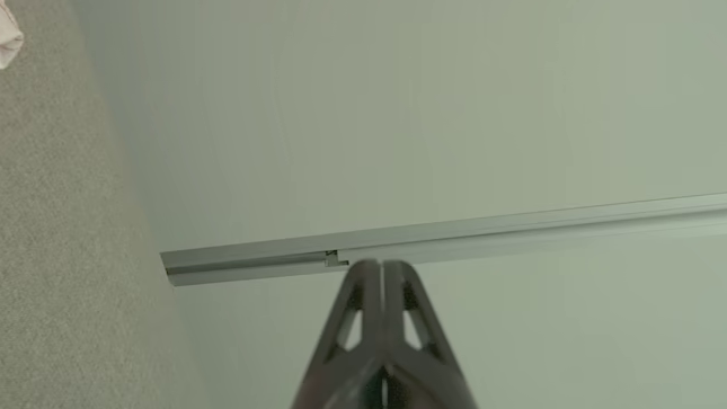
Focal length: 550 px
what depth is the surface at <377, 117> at 663 millimeters
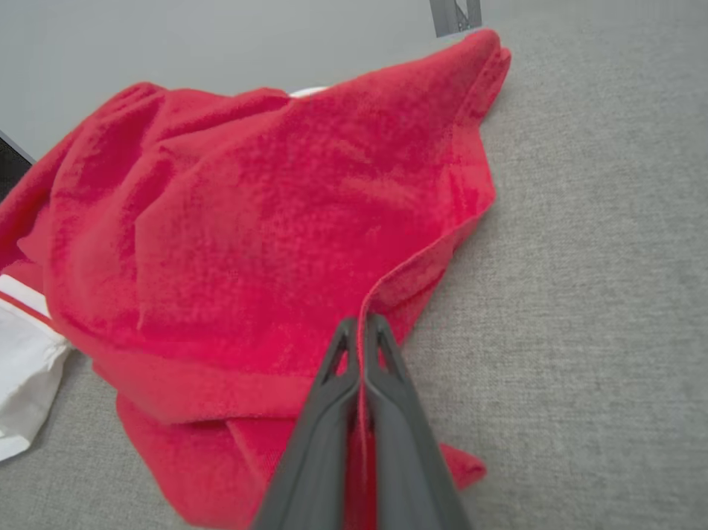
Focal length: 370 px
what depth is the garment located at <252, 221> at 119 millimeters
